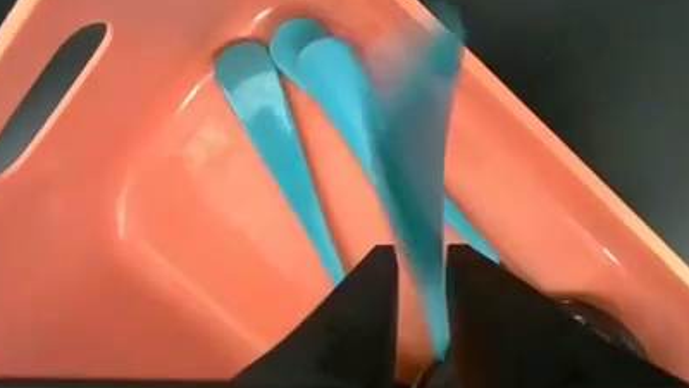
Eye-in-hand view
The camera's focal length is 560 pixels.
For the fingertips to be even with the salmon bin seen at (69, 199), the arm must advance 5.4 cm.
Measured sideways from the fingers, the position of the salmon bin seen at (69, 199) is 9.8 cm to the left.
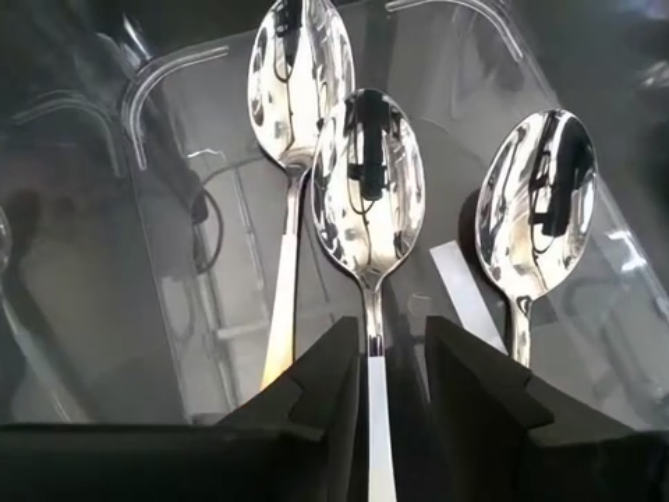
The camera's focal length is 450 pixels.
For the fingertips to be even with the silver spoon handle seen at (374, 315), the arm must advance 1.9 cm.
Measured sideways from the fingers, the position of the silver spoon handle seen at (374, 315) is 0.3 cm to the left.
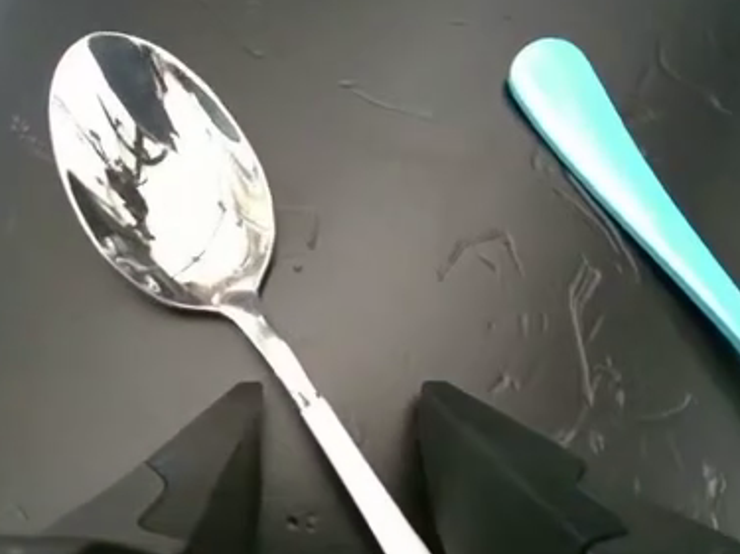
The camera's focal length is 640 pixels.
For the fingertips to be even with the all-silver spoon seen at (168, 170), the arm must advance 1.6 cm.
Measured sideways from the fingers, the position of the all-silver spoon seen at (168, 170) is 3.0 cm to the left.
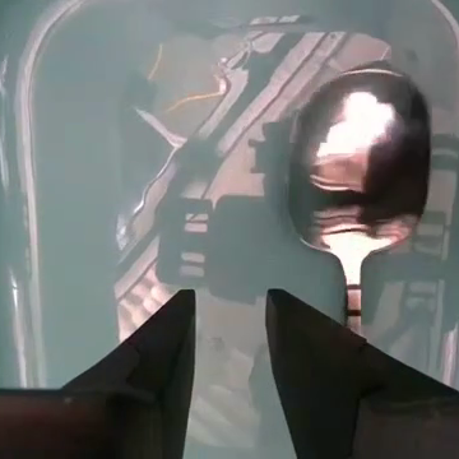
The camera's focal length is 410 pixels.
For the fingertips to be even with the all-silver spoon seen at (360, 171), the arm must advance 1.4 cm.
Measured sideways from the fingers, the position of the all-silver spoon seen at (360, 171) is 3.6 cm to the right.
